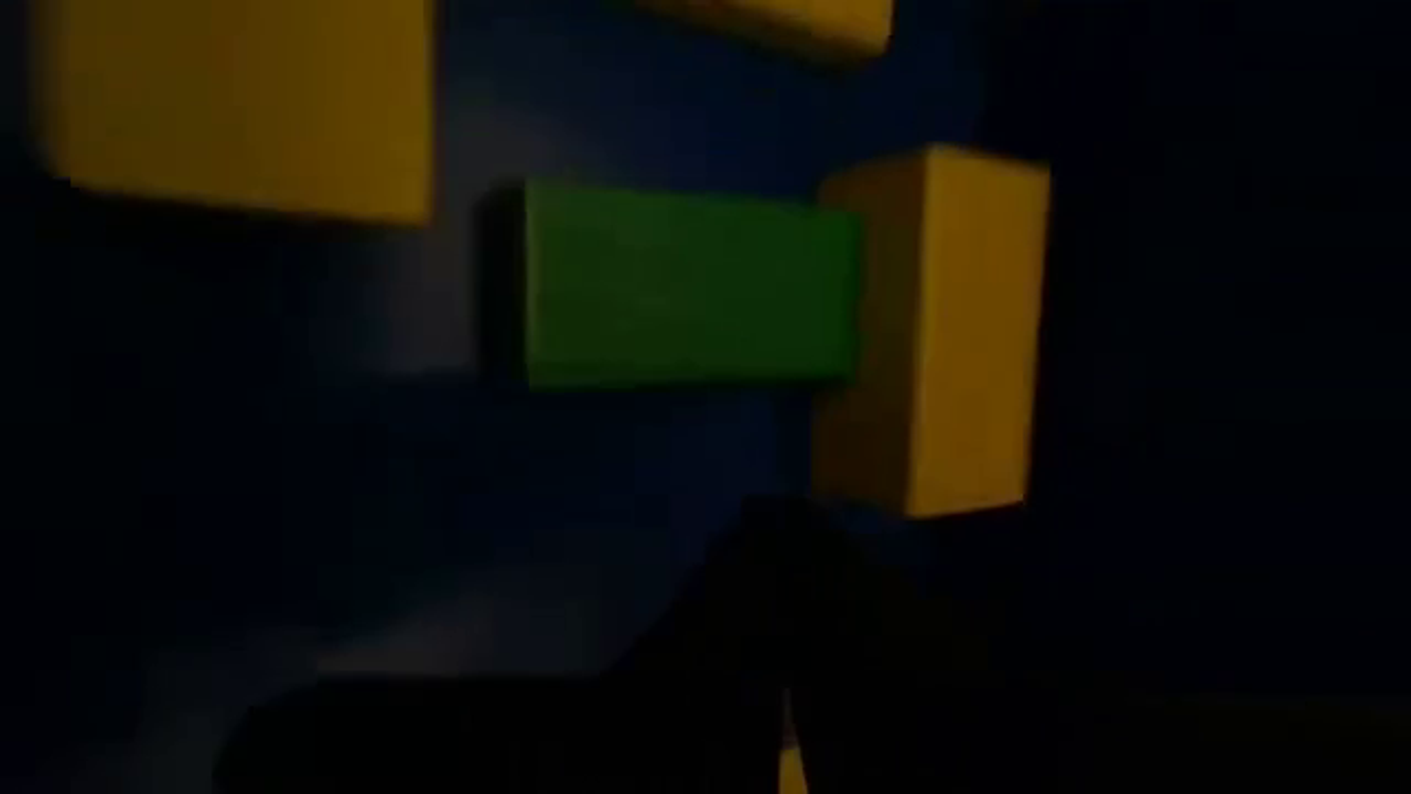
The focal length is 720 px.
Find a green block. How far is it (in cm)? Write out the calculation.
Location: (684, 287)
Edge pixels: (679, 383), (688, 195)
Apparent size = √((688 − 679)² + (383 − 195)²) = 188 px
Actual size ≈ 3.0 cm
Distance = focal length × actual size ÷ apparent size = 720 × 3.0 ÷ 188 = 11.5 cm
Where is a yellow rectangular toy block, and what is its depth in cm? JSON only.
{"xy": [834, 34], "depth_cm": 12.7}
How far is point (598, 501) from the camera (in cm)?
12.7
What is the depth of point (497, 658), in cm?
12.0
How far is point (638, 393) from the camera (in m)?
0.13
